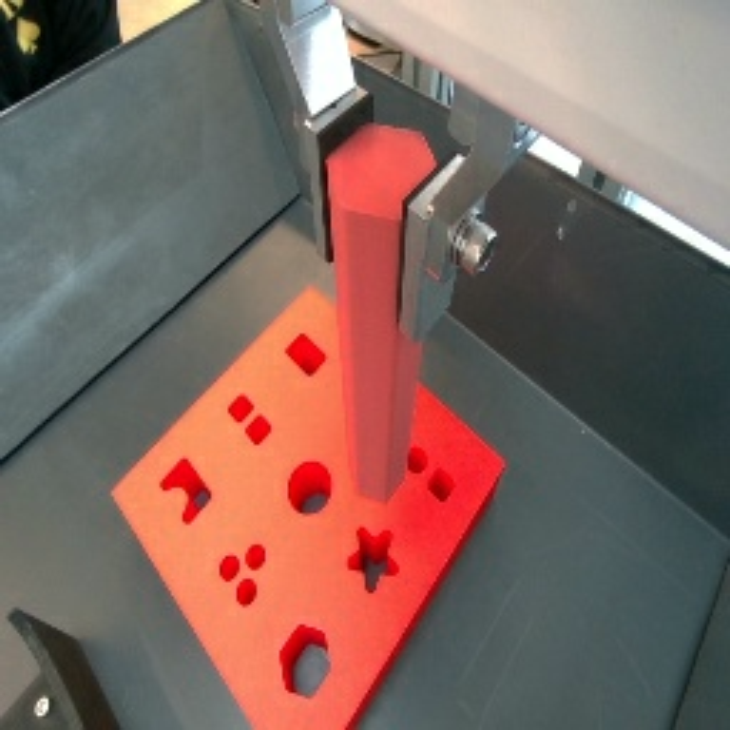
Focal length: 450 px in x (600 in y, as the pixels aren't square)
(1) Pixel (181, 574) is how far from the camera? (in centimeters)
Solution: Estimated at 32.7cm.
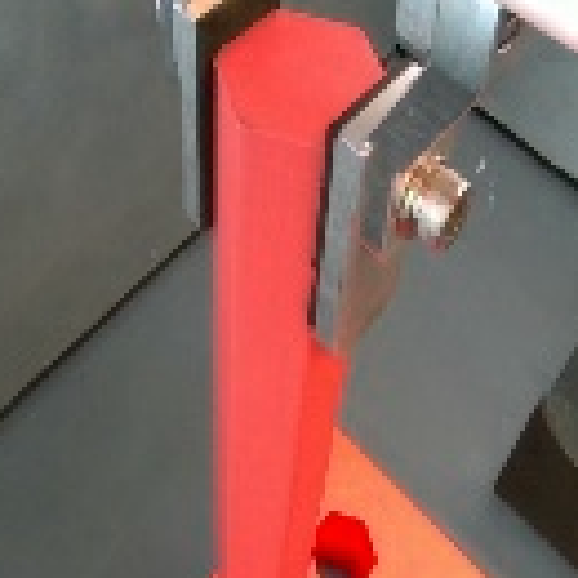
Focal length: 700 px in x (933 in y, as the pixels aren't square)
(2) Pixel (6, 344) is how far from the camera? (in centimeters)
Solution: Estimated at 42.6cm.
